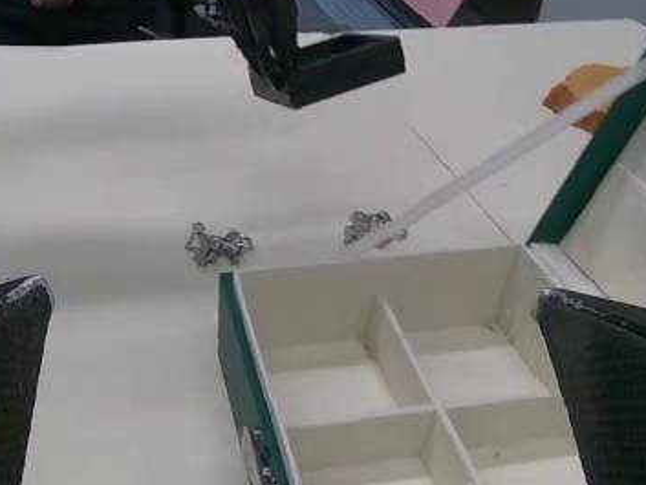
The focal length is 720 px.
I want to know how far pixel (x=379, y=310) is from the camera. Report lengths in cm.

39.1 cm from the camera.

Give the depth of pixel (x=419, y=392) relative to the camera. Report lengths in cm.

Approximately 34.4 cm.

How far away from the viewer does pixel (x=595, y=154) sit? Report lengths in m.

Estimated at 0.393 m.

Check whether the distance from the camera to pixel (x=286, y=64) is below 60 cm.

Yes

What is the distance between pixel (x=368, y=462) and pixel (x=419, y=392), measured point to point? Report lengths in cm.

Estimated: 4.1 cm.

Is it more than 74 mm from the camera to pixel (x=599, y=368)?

Yes

